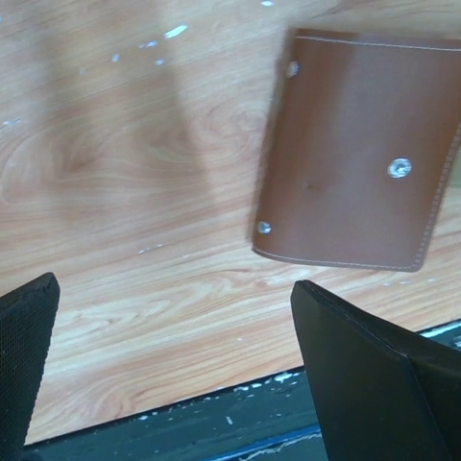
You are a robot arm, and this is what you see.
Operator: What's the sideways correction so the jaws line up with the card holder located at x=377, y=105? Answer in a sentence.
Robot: The side offset from the fingertips to the card holder located at x=377, y=105 works out to 0.082 meters right.
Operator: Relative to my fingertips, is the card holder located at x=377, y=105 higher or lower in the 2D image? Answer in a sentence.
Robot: In the 2D image, the card holder located at x=377, y=105 appears higher than the fingertips.
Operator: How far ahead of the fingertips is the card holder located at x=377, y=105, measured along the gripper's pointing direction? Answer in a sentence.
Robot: The along-axis distance from the fingertips to the card holder located at x=377, y=105 works out to 0.069 meters.
